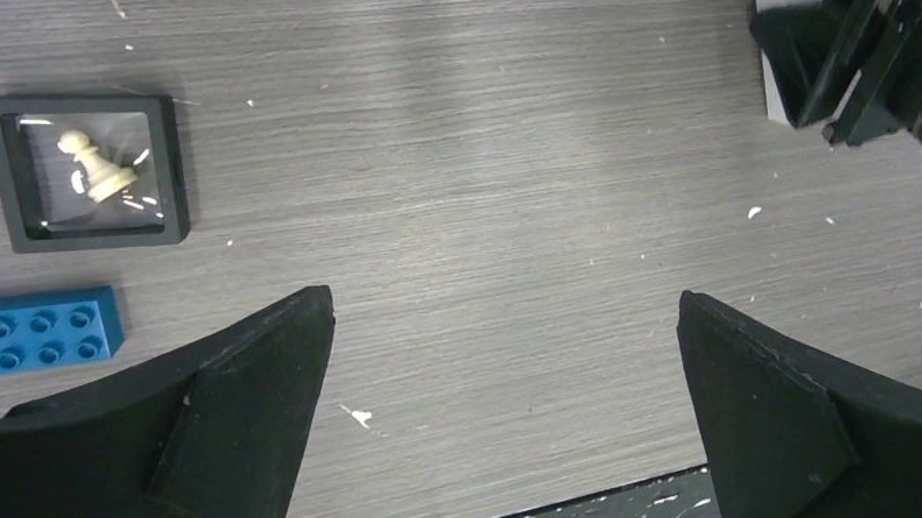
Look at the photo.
Q: I'm aiming for the blue brick: left or right from here?
A: left
Q: From the fingertips, how far forward (along the gripper axis) is the blue brick? Report lengths in inches. Leave out the unit.
A: 2.2
